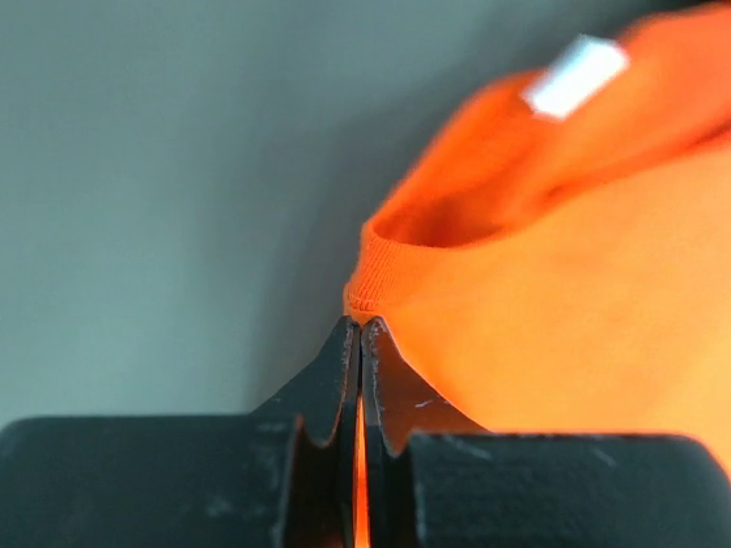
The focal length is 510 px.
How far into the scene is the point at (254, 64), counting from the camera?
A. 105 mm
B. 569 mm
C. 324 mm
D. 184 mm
D. 184 mm
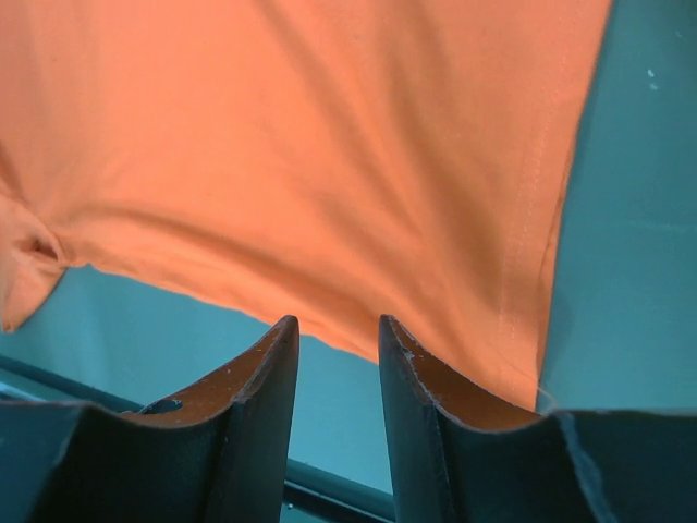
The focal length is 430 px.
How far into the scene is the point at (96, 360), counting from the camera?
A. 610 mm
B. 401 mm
B. 401 mm
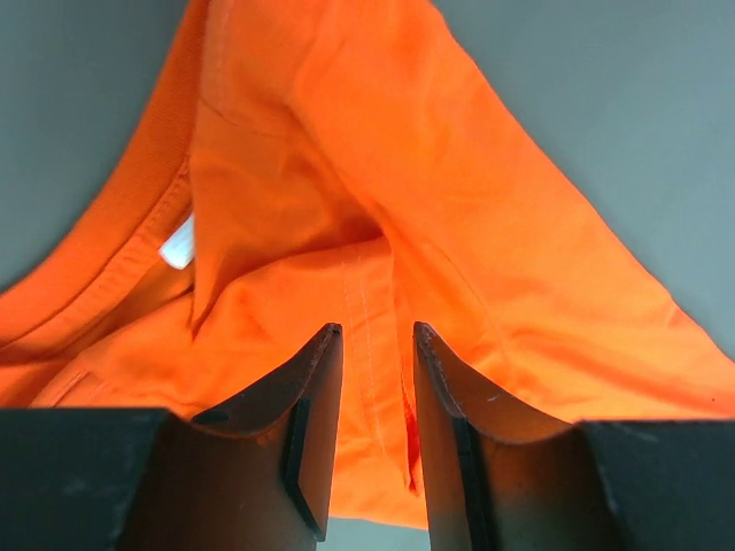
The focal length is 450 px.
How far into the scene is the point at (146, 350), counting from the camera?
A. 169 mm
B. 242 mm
A. 169 mm
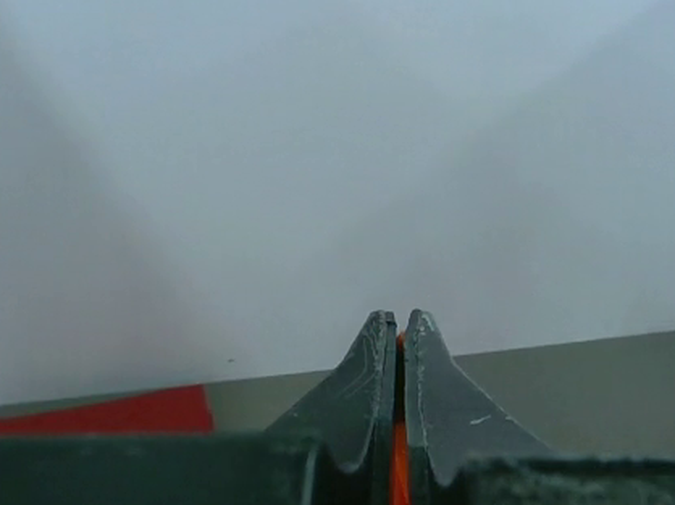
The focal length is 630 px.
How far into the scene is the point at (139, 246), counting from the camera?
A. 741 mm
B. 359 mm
A. 741 mm
